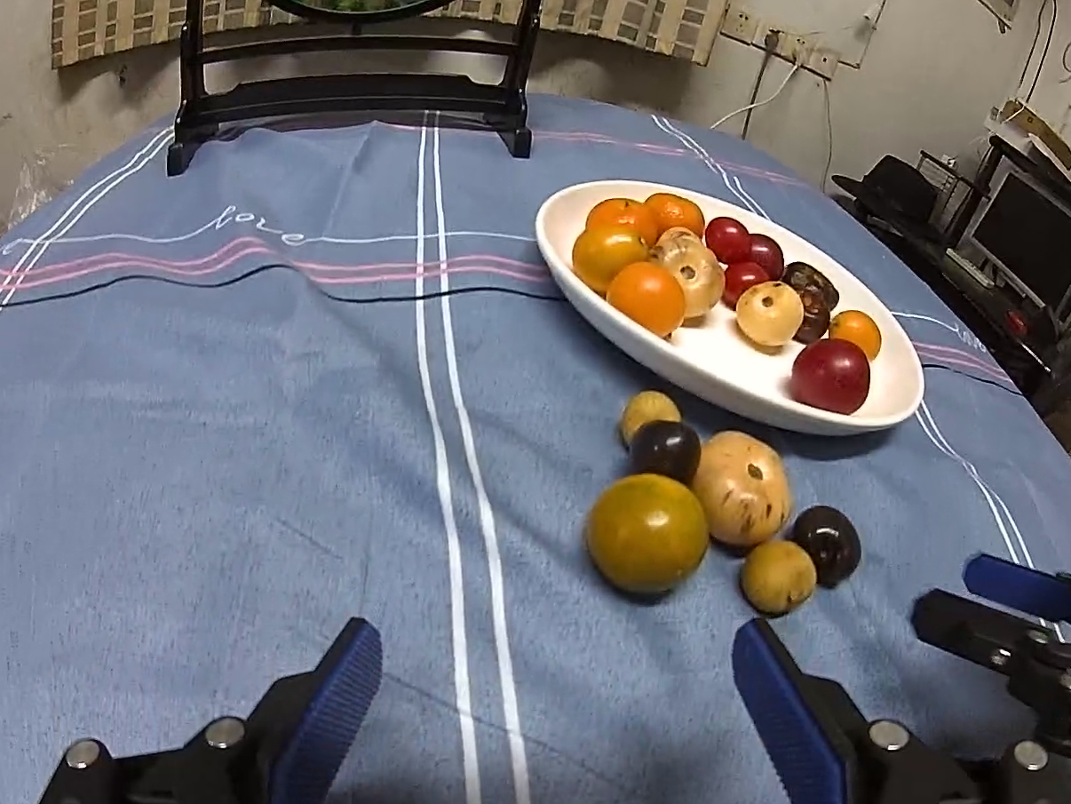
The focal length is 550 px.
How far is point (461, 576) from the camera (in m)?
0.17
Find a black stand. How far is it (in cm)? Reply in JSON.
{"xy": [498, 104], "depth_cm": 47.1}
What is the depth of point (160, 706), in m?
0.12
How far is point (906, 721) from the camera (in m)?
0.16
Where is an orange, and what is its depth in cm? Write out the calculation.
Location: (646, 292)
Edges: (618, 273), (683, 317)
Span in the image = √((683 − 618)² + (317 − 273)²) = 78 px
Actual span ≈ 3.8 cm
Depth = focal length × actual span ÷ span in the image = 550 × 3.8 ÷ 78 = 26.8 cm
